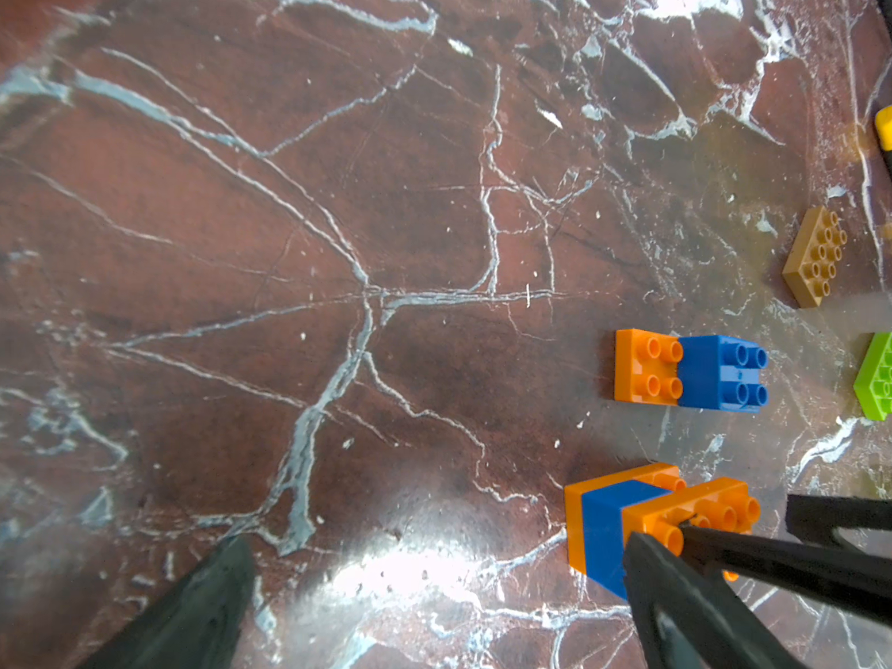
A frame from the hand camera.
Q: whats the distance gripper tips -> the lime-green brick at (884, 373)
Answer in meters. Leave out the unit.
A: 0.395
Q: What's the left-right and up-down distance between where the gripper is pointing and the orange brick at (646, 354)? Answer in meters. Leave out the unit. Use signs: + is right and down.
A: 0.096, -0.001
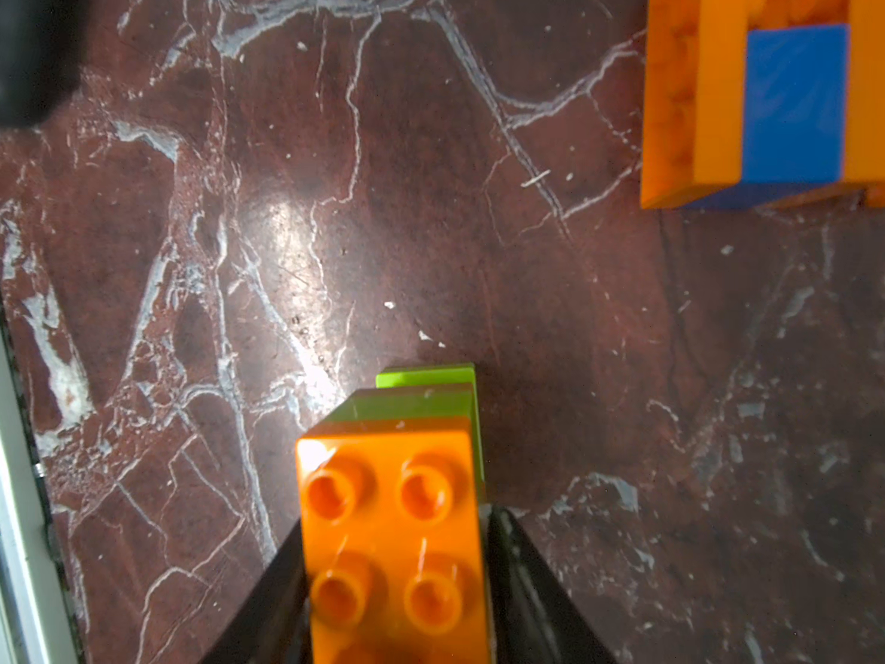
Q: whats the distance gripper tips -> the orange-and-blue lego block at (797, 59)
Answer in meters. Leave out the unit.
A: 0.132
